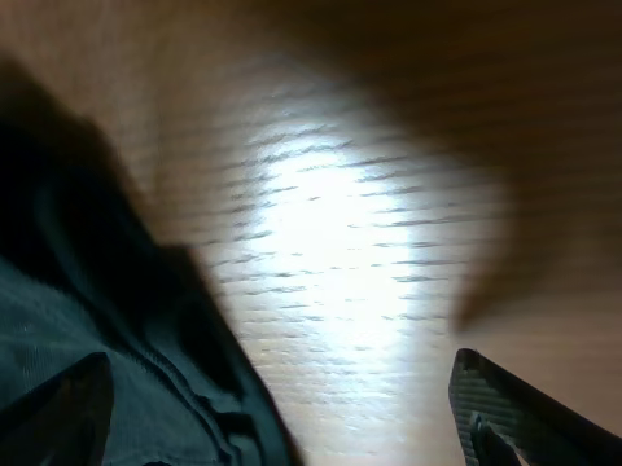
Tell me by how much pixel (122,430) is farther from the camera than pixel (68,401). -> 7.1 cm
Tell me by how much pixel (612,383) is farther from the camera than pixel (480,414). -> 2.7 cm
Tell me by how much pixel (84,335) is farther from the camera than pixel (502,57). -> 4.9 cm
How far is pixel (447,346) from where the picture was taken? -> 10.9 cm
